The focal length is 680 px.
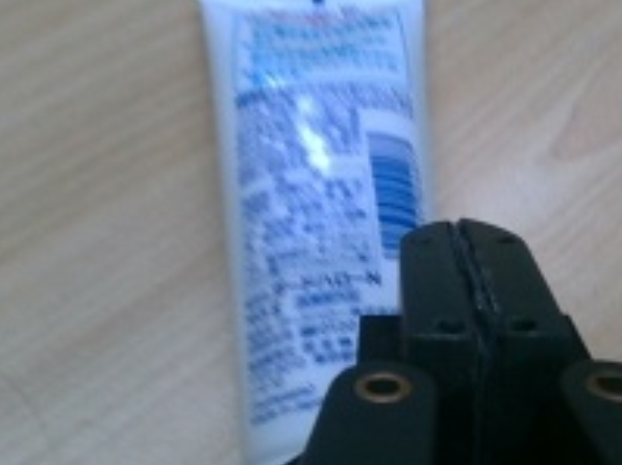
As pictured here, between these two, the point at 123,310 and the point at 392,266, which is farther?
the point at 123,310

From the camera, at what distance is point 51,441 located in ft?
0.477

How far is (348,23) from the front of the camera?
16.9 cm

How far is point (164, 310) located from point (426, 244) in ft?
0.242

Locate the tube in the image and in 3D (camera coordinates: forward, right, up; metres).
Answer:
(326, 148), at (0.139, 0.004, 0.017)

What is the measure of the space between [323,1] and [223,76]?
3.7 cm

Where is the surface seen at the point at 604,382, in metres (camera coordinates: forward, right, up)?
(0.071, 0.032, -0.016)

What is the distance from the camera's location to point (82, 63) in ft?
0.608

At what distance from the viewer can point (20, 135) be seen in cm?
17.7

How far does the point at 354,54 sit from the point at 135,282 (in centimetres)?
7.3

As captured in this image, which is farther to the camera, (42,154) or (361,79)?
(42,154)

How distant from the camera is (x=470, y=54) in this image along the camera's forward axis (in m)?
0.185

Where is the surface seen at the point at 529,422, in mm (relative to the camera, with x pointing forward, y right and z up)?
(76, 25, -22)

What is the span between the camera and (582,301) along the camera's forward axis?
0.154m

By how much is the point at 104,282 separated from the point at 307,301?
6.1 centimetres

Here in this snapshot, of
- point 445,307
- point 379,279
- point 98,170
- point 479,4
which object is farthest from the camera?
point 479,4

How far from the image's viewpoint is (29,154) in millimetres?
174

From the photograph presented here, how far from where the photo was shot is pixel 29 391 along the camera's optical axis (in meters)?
0.150
